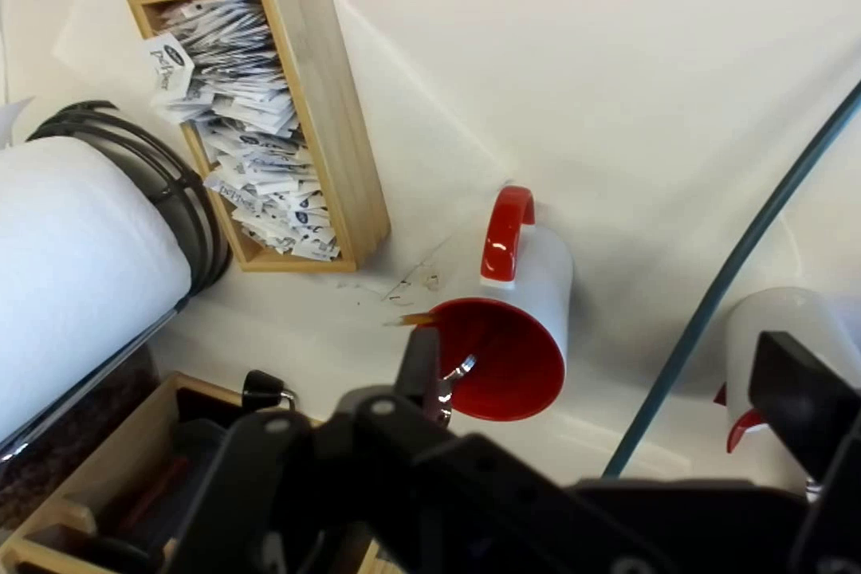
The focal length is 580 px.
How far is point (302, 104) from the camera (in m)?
0.325
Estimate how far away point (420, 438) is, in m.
0.104
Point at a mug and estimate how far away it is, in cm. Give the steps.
Pixel: (502, 324)
Endpoints: (492, 420), (509, 186)
Size in the image = √((509 - 492)² + (420 - 186)²) = 235 px
True size ≈ 13.7 cm
Distance = focal length × true size / size in the image = 580 × 13.7 / 235 = 33.8 cm
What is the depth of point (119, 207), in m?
0.389
